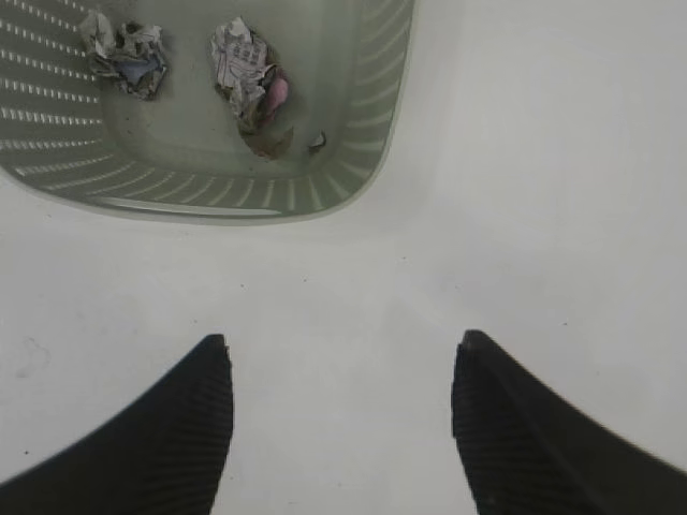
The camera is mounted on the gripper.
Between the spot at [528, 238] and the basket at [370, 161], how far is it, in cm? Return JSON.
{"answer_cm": 13.4}
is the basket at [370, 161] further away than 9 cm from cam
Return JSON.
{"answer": true}
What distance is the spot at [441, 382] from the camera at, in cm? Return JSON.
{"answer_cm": 29.9}
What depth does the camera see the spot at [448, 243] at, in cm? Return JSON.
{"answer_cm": 29.0}
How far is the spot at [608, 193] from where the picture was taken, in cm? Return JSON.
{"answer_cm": 29.2}
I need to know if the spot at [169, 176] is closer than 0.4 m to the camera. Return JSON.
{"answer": true}
